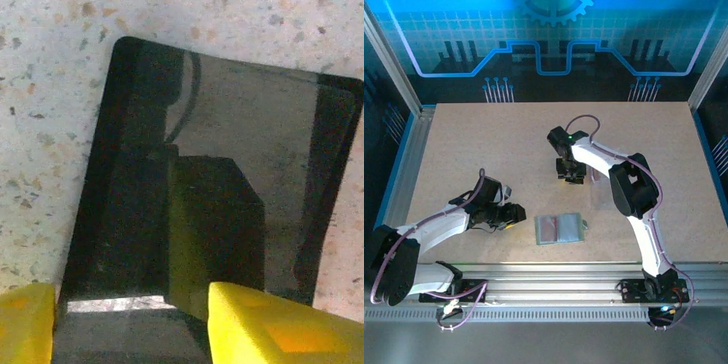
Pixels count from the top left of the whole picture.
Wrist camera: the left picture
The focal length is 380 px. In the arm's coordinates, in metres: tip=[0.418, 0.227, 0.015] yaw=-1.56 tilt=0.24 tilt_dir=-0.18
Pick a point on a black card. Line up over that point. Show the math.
Black card: at (223, 186)
Where the gripper would land: (131, 299)
Offset right in the image ~ 0.020 m
Offset up in the image ~ 0.029 m
Image right, in the arm's axes = (cos(yaw), sin(yaw)) = (cos(-1.56), sin(-1.56)) = (0.011, -1.000)
Image up, in the arm's axes = (-sin(yaw), cos(yaw)) = (1.000, 0.011)
Move = offset right * image right + offset up * image up = 0.020 * (0.011, -1.000) + 0.029 * (1.000, 0.011) = (0.029, -0.020) m
New position = tip + move = (0.418, 0.227) + (0.029, -0.020) = (0.447, 0.207) m
Distance to move = sqrt(0.029**2 + (-0.020)**2) = 0.035 m
Lined up to begin with (within 0.02 m)? 0.035 >= 0.02, so no
